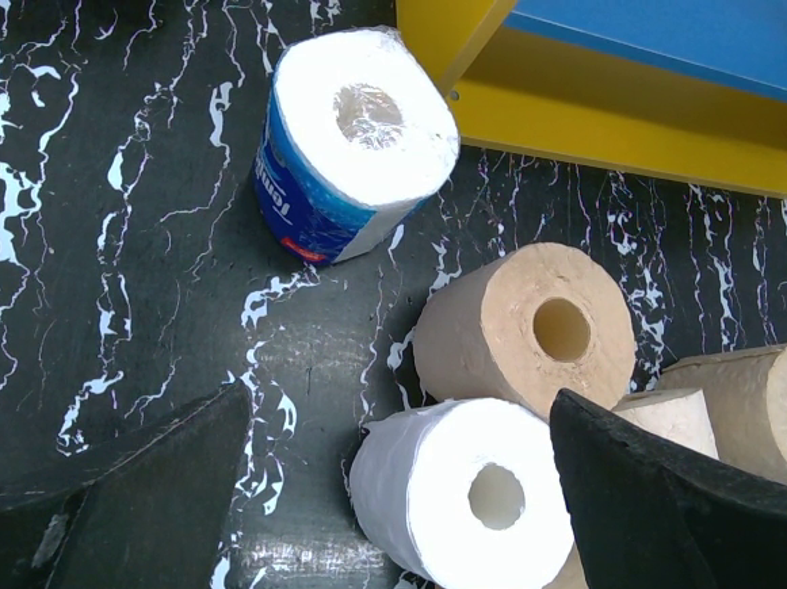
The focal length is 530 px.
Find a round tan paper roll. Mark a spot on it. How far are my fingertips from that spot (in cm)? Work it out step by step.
Where the fingertips would meet: pixel (395, 396), depth ~ 14.9 cm
Round tan paper roll: pixel (530, 325), depth ~ 31.3 cm
Ahead = object depth - fingertip depth = 31.3 - 14.9 = 16.4 cm
Right of the fingertips ~ 7.7 cm
Down from the fingertips ~ -2.1 cm
Distance = sqrt(ahead**2 + right**2 + down**2) = sqrt(16.4**2 + 7.7**2 + (-2.1)**2) = 18.2 cm
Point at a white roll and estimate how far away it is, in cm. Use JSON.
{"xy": [455, 480], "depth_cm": 28.3}
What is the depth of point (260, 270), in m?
0.37
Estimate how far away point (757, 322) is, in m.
0.54
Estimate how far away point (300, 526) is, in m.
0.35
